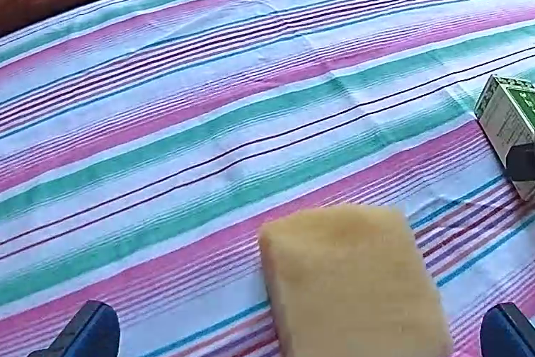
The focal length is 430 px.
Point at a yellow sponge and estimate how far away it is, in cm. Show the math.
Location: (353, 302)
Endpoints: (271, 310), (429, 272)
Size in the image = √((429 − 271)² + (310 − 272)²) = 163 px
Real size ≈ 5.8 cm
Depth = focal length × real size / size in the image = 430 × 5.8 / 163 = 15.3 cm
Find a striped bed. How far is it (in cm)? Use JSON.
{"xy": [90, 134], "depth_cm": 21.7}
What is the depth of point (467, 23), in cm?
31.7
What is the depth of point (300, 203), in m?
0.20
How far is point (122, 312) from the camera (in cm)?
16.4
